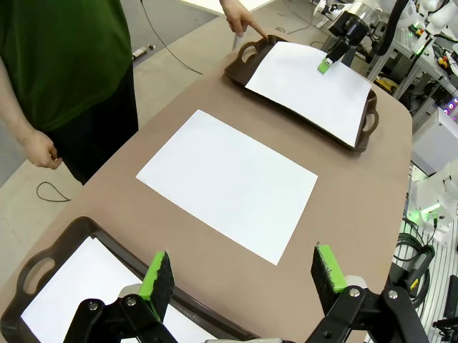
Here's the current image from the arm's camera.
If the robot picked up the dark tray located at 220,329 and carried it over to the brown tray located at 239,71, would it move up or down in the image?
up
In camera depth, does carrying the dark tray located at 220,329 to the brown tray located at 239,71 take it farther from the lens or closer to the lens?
farther
